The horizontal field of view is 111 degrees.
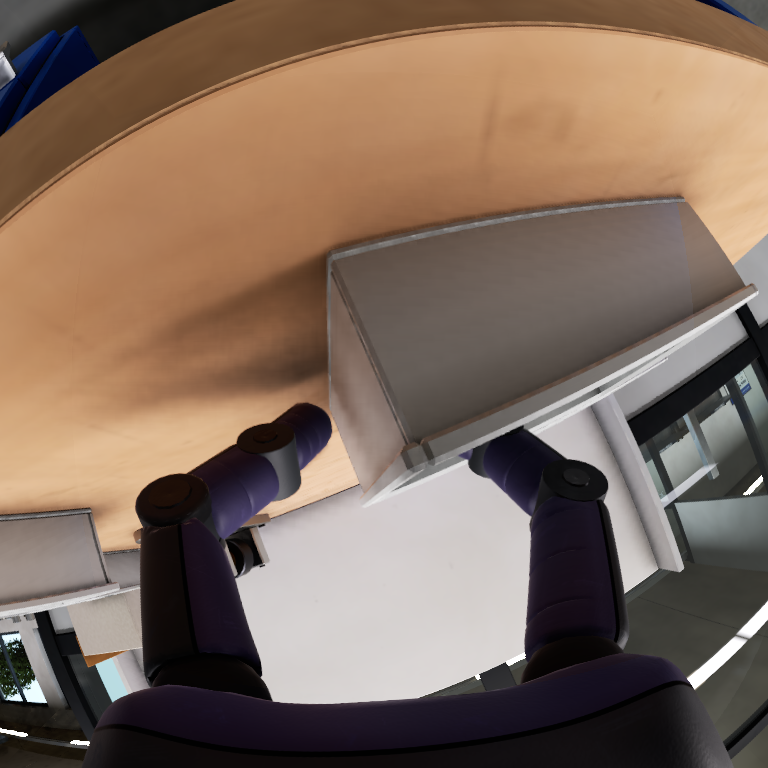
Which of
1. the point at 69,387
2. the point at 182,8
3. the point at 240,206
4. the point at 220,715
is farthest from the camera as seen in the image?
the point at 182,8

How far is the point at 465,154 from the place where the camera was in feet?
0.231

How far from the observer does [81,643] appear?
15.49 inches

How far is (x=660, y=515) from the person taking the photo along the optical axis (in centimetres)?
55.1

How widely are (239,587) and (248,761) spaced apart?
72.3 centimetres

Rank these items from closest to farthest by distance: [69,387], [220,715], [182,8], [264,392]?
[220,715] → [69,387] → [264,392] → [182,8]

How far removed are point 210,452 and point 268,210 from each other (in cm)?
14.7

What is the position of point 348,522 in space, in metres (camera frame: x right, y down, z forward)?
(-0.060, 0.236, 0.648)

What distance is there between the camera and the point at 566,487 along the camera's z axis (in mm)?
85

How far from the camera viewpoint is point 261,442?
10.6cm

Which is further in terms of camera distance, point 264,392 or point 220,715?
point 264,392

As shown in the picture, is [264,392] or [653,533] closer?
[264,392]

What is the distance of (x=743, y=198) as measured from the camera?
0.145 m

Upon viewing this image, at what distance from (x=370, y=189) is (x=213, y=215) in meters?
0.030

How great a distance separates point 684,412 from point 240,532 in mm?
935

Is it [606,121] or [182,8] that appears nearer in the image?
[606,121]

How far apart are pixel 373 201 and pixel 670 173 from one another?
0.370 feet

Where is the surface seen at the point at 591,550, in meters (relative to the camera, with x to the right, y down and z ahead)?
(0.040, 0.032, 0.065)

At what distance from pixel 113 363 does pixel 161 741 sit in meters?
0.085

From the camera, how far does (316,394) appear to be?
167 millimetres

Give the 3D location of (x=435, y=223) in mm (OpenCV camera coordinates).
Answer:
(12, -39, 90)

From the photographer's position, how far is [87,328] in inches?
2.69

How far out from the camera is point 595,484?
0.279 ft
